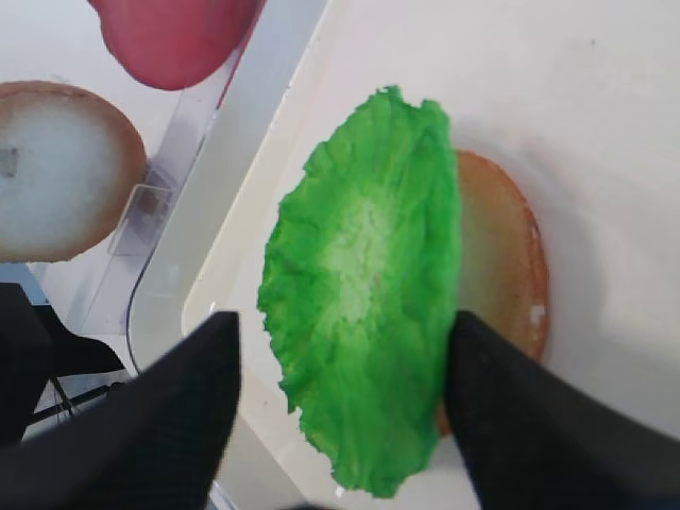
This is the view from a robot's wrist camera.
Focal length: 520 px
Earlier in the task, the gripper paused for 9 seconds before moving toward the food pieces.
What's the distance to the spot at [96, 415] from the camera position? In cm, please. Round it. 8 cm.
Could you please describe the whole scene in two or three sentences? A bright green, ruffled piece that looks like toy lettuce is in the middle of the view, in front of a round tan piece with a browned edge on a pale surface. Two blurry dark gripper fingers reach in from the bottom, on either side of the green piece. At the left, beyond a pale raised rim, are another round piece with a brown edge, part of a smooth red object and some dark items.
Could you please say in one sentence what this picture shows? The picture shows a close view of what look like toy sandwich pieces on a pale surface, with dark gripper fingers at the bottom.
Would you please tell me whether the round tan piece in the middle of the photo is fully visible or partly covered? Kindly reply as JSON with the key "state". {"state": "partly covered"}
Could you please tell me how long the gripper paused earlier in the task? 9 seconds
